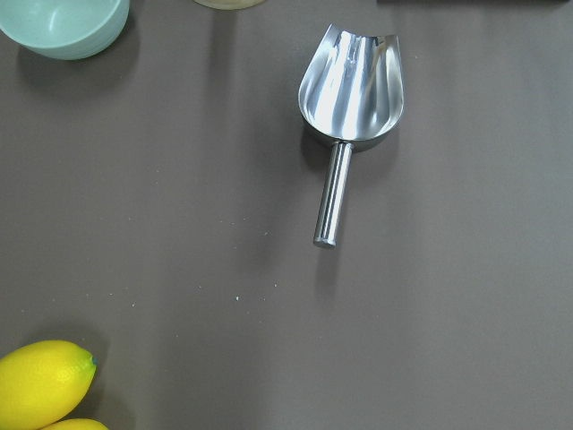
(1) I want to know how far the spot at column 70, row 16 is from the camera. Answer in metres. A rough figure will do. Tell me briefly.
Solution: The spot at column 70, row 16 lies at roughly 0.45 metres from the camera.
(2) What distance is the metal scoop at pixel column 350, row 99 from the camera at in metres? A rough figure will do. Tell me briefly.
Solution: The depth of the metal scoop at pixel column 350, row 99 is 0.40 metres.
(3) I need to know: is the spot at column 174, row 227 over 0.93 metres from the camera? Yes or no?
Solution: No
